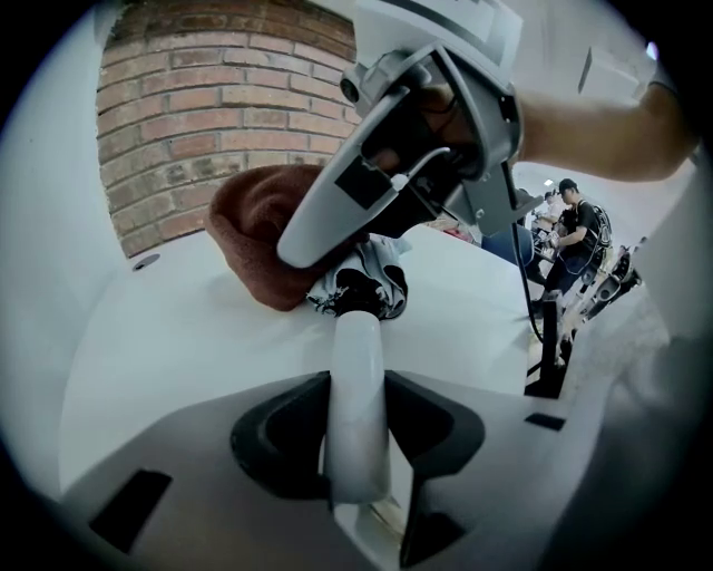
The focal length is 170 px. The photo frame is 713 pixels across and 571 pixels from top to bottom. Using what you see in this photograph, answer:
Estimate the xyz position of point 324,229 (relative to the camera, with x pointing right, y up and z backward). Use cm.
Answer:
(-2.0, 3.6, -10.1)

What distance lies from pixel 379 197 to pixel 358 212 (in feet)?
0.049

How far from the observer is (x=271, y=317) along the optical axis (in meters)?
0.159

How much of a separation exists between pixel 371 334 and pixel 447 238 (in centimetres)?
46.5

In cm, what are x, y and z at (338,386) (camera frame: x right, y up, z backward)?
(-0.9, -4.6, -7.1)

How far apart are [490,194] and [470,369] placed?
15.0cm

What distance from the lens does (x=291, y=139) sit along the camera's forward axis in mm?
369

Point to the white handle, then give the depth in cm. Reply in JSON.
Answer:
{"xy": [357, 441], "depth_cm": 5.2}

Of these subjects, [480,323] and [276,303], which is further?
[480,323]

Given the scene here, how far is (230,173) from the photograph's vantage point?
0.315 meters

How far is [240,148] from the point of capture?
29.8 cm

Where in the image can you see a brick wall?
(211,112)

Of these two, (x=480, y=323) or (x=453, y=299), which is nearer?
(x=480, y=323)

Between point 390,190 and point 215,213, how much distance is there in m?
0.137

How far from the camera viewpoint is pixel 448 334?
0.164 meters

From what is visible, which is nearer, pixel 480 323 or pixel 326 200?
pixel 326 200

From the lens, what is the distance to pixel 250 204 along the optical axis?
0.111 metres

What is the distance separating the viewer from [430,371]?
0.129 m

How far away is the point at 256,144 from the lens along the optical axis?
319 millimetres
